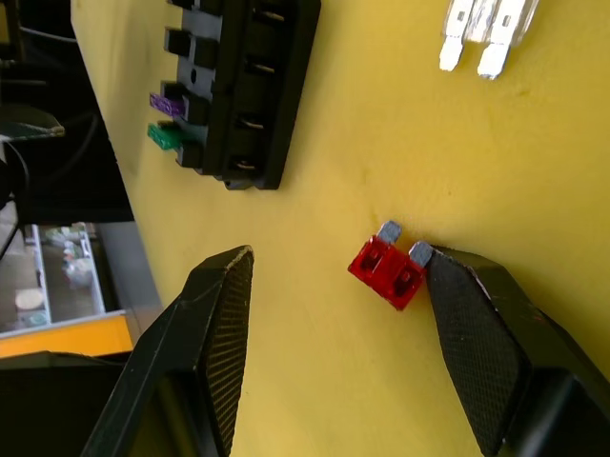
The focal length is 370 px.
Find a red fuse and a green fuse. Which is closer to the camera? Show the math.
Red fuse: at (395, 273), depth ≈ 9.6 cm
Green fuse: at (168, 137), depth ≈ 13.2 cm
Compare the depths: 9.6 < 13.2
Answer: red fuse
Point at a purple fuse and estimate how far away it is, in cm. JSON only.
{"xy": [172, 109], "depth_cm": 12.4}
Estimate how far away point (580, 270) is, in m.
0.069
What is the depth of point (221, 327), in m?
0.070
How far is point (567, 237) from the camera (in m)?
0.070
